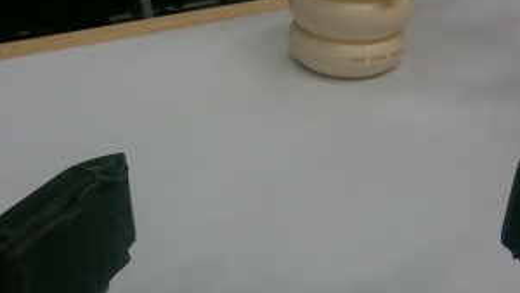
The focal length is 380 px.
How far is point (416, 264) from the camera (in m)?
0.181
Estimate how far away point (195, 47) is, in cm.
36.0
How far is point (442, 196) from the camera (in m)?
0.214
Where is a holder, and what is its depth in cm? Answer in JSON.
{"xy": [352, 14], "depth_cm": 27.6}
